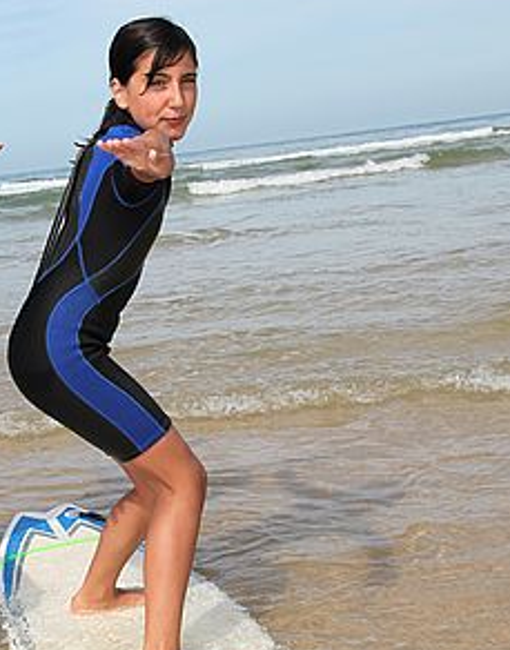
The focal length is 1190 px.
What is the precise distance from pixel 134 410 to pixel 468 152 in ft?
99.7

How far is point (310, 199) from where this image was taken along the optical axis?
23.9 metres

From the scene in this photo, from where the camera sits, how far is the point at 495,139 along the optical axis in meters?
39.6

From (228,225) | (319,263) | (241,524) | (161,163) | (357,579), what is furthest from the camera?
(228,225)

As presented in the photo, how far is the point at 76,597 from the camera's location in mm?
4404

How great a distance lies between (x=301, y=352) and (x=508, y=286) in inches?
93.2

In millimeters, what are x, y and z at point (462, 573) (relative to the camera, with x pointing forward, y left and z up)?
(4559, -801, -960)

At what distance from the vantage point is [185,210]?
82.8ft

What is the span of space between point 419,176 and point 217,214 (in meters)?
6.33

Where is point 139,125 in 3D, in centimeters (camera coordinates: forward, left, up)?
(377, 36, 62)

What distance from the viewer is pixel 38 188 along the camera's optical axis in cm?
3900

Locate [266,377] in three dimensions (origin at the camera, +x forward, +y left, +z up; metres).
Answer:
(8.25, -0.08, -0.37)

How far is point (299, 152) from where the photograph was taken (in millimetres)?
54412

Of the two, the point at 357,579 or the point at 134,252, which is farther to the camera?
the point at 357,579

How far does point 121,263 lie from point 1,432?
12.7ft

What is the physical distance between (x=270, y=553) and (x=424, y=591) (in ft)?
2.75

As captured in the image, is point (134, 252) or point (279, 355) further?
point (279, 355)

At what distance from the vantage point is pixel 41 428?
7483 millimetres

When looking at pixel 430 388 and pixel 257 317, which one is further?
pixel 257 317

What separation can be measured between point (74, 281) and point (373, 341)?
529 cm

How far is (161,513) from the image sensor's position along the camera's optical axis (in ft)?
12.5

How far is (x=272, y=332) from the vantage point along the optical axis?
31.5ft

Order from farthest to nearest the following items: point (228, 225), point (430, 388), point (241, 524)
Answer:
point (228, 225) > point (430, 388) > point (241, 524)
